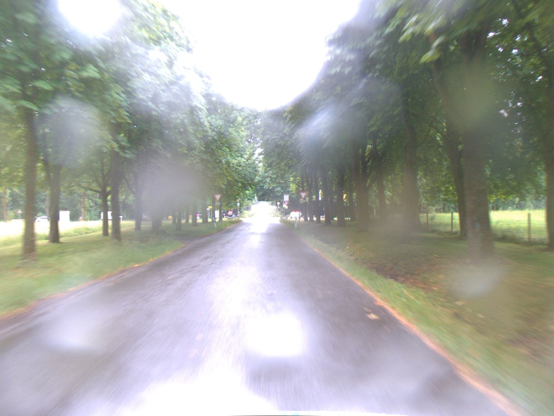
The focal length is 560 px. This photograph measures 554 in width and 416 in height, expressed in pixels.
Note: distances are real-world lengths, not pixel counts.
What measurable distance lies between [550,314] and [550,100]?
13.9 metres

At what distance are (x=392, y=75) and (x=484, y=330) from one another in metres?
13.3

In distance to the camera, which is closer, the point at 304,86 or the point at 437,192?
the point at 304,86

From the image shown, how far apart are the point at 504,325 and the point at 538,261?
7971mm

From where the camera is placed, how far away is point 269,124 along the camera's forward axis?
118 feet

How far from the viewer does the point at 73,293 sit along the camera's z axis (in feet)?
36.1

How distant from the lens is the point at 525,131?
87.8 feet

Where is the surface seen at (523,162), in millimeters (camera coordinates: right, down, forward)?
(12539, -2212, 28545)

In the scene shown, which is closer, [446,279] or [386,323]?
[386,323]

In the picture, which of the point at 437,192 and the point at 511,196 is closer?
the point at 511,196

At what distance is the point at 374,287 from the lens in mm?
10911

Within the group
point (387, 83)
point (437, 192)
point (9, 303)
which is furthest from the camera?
point (437, 192)

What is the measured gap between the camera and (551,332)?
857cm

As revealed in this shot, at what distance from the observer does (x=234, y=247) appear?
885 inches

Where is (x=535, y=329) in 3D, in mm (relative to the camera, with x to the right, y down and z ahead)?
(4058, 1818, 8823)

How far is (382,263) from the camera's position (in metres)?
19.4

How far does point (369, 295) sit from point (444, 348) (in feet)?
12.4

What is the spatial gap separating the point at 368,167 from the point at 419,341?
54012 millimetres

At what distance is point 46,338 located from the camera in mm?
6895

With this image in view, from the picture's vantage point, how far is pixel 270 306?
8.59 m

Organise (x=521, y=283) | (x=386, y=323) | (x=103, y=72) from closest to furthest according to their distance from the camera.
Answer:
(x=386, y=323) → (x=521, y=283) → (x=103, y=72)

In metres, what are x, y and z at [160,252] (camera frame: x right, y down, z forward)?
(-4.31, 1.57, 20.57)

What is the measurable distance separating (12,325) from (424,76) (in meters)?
19.3
